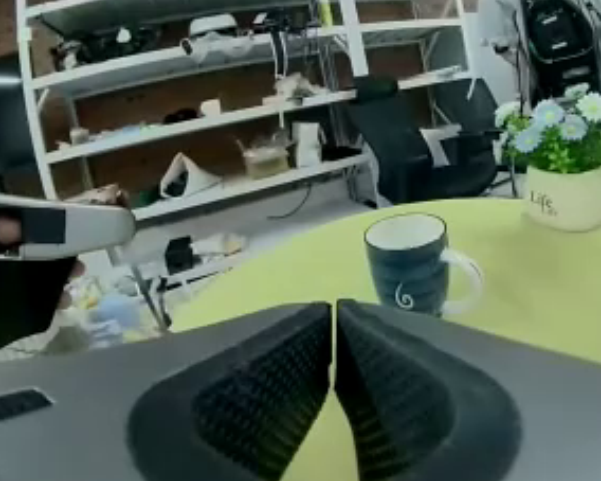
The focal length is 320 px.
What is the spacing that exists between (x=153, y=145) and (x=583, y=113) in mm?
2589

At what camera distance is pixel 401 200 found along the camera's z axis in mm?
1659

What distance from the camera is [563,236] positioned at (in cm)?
37.8

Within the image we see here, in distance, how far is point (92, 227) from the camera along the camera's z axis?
0.183 metres

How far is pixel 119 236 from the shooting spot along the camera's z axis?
199 mm

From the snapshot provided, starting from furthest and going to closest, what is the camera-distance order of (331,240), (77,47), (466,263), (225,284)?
(77,47) → (331,240) → (225,284) → (466,263)

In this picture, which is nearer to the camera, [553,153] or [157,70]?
[553,153]

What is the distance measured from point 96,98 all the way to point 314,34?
1.725 m

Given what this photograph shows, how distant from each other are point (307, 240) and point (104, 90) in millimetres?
2319

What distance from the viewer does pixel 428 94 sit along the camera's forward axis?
276.6 centimetres

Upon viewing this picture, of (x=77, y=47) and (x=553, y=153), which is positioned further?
(x=77, y=47)

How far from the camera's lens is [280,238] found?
7.680ft

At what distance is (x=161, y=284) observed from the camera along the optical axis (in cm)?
185.8

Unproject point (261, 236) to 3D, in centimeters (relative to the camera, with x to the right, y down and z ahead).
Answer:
(-29.3, -2.6, 244.1)

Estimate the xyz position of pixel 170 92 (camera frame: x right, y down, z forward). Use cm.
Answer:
(-102.7, -107.7, 219.3)

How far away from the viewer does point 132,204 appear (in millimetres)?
1931

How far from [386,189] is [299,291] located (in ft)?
4.847

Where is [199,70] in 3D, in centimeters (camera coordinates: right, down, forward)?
(-79.9, -124.0, 215.7)

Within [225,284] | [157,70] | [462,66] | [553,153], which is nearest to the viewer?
[553,153]

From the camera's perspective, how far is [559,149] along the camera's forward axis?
335mm

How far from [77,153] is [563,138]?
2.202 meters

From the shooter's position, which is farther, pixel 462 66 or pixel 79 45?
pixel 462 66

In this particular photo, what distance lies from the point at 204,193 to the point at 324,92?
1.099m
